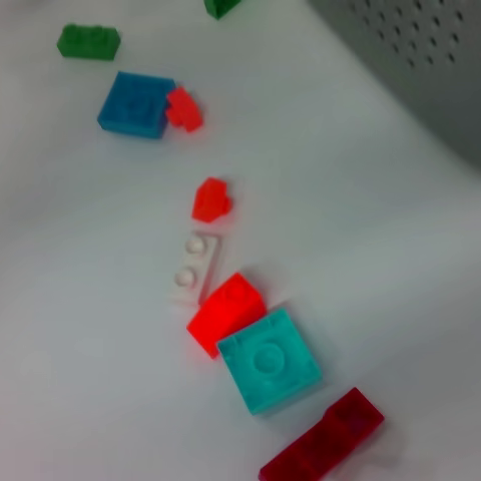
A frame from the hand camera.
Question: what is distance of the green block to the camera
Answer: 13 inches

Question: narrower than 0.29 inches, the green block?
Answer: no

